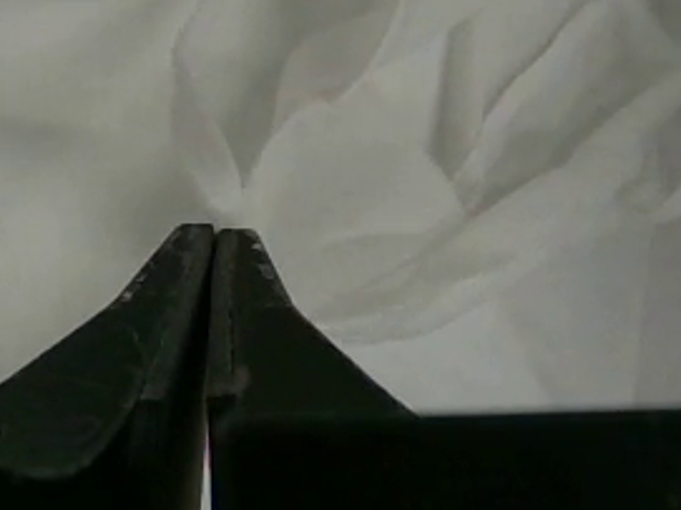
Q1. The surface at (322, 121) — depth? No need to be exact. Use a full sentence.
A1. The surface at (322, 121) has a depth from the camera of 29 cm.

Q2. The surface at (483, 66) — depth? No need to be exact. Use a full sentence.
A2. The surface at (483, 66) has a depth from the camera of 32 cm.

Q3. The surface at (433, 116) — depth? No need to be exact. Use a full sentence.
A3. The surface at (433, 116) has a depth from the camera of 31 cm.

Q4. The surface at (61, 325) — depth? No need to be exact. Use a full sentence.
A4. The surface at (61, 325) has a depth from the camera of 24 cm.

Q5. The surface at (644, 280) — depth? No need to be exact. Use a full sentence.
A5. The surface at (644, 280) has a depth from the camera of 36 cm.

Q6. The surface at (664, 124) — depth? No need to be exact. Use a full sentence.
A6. The surface at (664, 124) has a depth from the camera of 37 cm.

